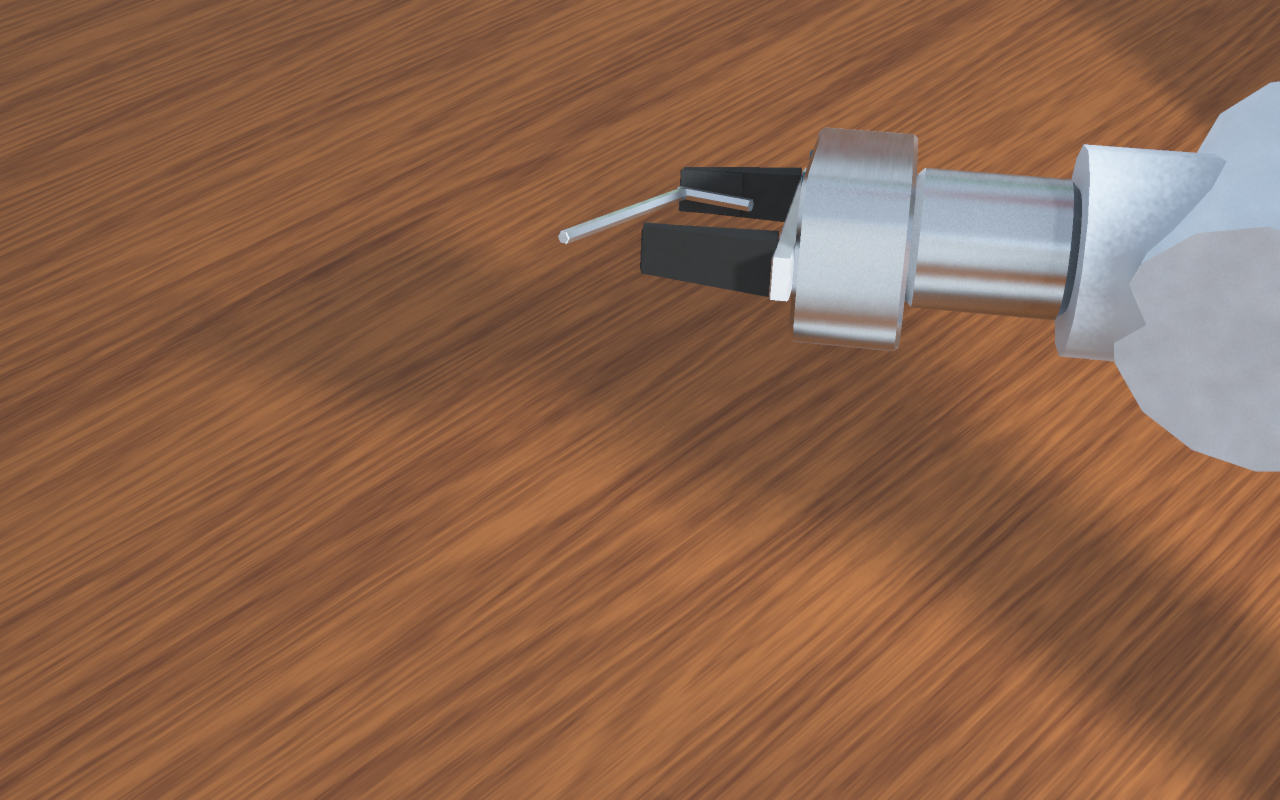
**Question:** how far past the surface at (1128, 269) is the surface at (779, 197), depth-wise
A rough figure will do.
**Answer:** 9 centimetres

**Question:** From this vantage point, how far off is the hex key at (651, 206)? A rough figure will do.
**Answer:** 52 centimetres

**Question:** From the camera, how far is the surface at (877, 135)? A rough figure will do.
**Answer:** 52 centimetres

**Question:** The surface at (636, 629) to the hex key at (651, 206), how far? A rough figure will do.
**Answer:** 22 centimetres

